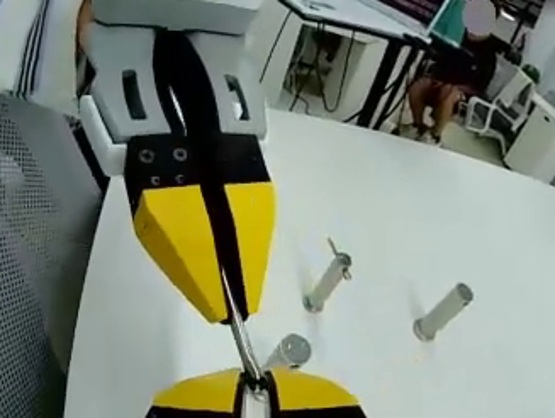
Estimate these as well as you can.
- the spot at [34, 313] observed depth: 21.2 cm.
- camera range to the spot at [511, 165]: 299.5 cm.
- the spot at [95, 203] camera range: 31.3 cm.
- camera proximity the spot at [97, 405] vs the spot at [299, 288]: The spot at [97, 405].
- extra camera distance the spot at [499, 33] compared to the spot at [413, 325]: 399.4 cm.
